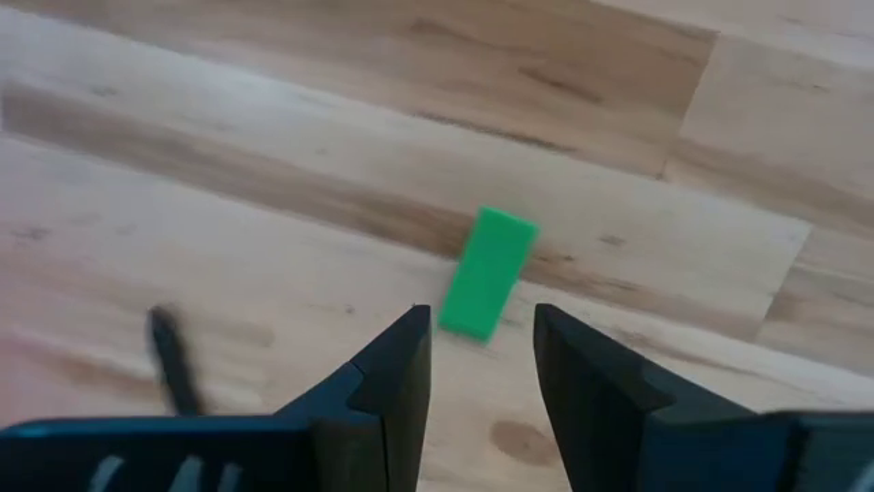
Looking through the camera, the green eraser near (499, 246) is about 6 in away.
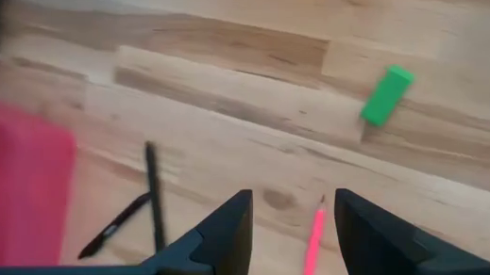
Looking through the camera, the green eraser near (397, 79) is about 10 in away.
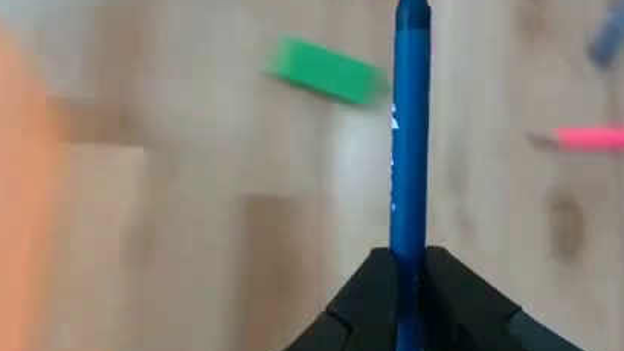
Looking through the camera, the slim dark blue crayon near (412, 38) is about 4 in away.
